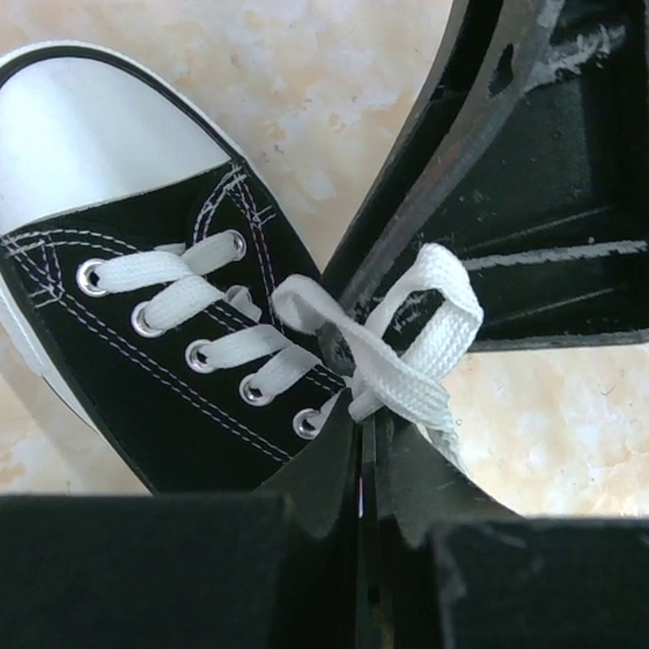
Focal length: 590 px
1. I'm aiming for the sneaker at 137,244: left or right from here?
left
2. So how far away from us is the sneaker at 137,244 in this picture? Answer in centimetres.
15.6
